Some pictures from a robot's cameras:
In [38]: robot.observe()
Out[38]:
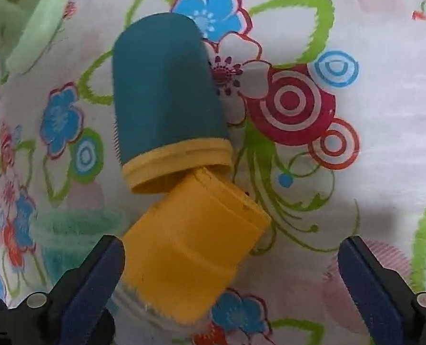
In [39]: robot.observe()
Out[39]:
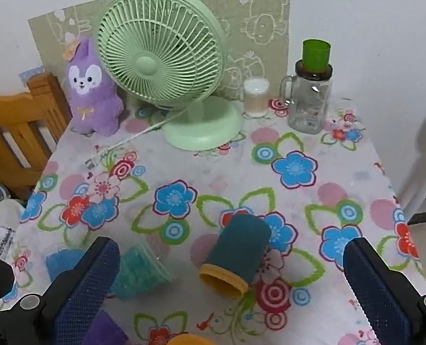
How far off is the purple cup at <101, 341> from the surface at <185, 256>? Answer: 7.1 inches.
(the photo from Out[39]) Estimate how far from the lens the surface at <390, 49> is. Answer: 22.2 inches.
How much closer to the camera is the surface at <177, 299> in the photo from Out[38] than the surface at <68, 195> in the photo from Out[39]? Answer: 15.6 inches.
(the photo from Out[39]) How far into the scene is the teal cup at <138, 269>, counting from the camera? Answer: 13.9 inches.
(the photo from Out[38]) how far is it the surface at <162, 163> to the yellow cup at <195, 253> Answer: 1.8 inches.
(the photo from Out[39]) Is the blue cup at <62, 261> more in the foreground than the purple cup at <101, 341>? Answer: No.
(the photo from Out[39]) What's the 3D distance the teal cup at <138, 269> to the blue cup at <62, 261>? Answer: 4.6 inches.
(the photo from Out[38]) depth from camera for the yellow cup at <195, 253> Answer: 5.4 inches.
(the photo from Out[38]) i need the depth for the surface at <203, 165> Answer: 5.8 inches.
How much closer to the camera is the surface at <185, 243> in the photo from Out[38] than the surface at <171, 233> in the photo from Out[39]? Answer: 12.7 inches.
